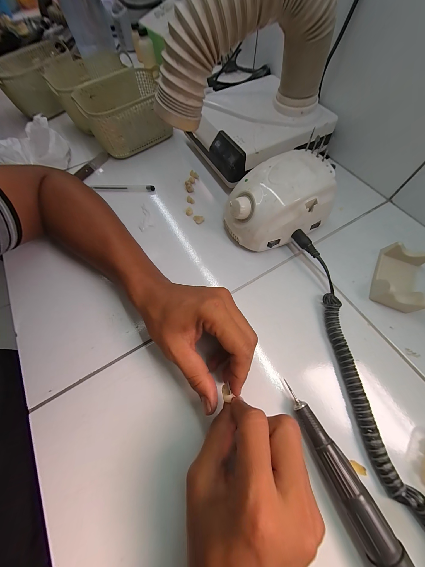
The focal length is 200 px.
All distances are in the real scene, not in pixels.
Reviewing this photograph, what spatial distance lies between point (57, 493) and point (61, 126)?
0.68 meters

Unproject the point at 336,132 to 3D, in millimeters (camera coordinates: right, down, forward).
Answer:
(226, -276, 359)

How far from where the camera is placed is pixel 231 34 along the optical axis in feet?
0.66

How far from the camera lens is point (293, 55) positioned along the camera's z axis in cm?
25.3

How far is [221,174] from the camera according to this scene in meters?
0.34

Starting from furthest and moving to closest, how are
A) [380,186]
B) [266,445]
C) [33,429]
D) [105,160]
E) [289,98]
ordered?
1. [105,160]
2. [380,186]
3. [289,98]
4. [33,429]
5. [266,445]

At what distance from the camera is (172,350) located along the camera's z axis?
190 millimetres

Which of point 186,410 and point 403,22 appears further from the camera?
point 403,22

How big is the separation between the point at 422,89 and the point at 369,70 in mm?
90

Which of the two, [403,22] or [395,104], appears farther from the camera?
[395,104]

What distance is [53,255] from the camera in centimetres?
30.0

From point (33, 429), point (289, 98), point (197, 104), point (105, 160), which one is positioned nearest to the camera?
point (33, 429)

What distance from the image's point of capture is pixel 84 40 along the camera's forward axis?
462mm

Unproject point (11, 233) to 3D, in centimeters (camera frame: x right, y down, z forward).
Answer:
(-25.0, -6.2, 24.4)

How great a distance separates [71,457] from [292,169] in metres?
0.41

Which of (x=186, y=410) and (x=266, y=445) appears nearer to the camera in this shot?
(x=266, y=445)

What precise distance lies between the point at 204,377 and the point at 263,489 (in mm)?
85

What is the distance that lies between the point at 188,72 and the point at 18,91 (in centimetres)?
47.6

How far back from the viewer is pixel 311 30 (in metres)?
0.23

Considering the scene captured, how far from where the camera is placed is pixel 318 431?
0.627ft

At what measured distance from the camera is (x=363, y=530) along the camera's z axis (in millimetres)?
159

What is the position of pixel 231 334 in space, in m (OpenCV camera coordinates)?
(0.017, 0.046, 0.175)

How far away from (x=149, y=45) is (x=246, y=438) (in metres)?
0.86
